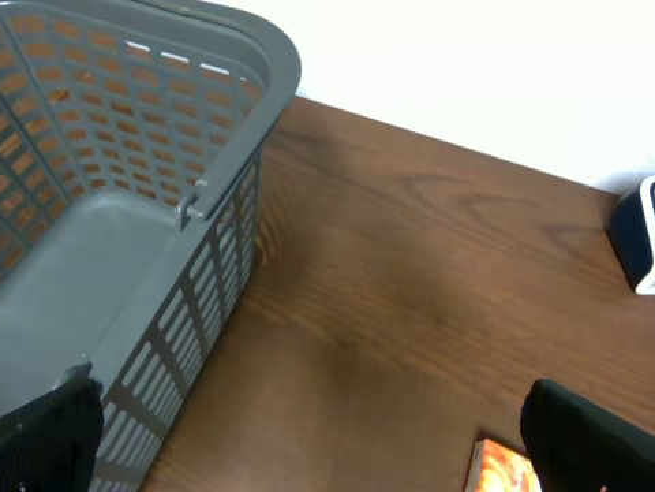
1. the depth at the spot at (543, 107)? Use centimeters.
Approx. 57.0 centimetres
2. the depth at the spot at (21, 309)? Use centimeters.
Approx. 44.5 centimetres
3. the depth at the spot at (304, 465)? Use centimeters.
Approx. 41.4 centimetres
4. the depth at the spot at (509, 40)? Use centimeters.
Approx. 52.3 centimetres
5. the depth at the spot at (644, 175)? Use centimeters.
Approx. 59.5 centimetres
